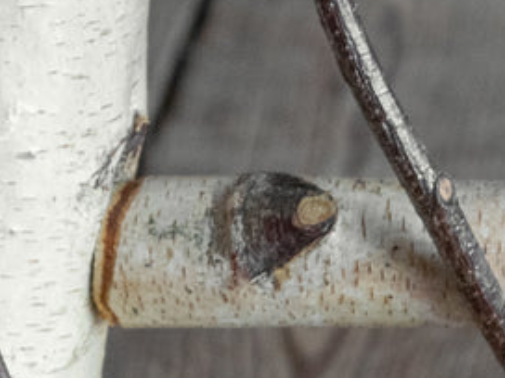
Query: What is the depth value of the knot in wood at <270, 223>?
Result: Roughly 46.5 inches.
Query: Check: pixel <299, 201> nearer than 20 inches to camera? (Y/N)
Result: N.
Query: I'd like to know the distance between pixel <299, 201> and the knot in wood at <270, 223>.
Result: Roughly 0.6 inches.
